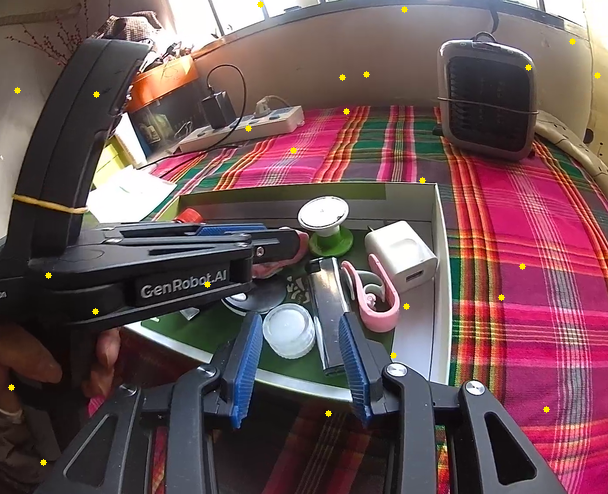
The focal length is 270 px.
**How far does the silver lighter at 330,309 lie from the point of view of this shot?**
149mm

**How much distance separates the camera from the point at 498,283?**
142mm

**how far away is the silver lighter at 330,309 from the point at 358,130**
297mm

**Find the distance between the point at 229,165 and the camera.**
365mm

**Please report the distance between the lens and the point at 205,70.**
569mm

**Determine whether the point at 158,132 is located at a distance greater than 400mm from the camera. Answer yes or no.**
yes

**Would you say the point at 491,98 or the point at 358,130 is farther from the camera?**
the point at 358,130

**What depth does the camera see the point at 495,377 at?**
102mm

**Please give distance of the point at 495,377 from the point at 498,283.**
66mm

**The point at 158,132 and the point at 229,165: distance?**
379mm

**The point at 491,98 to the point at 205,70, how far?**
672mm

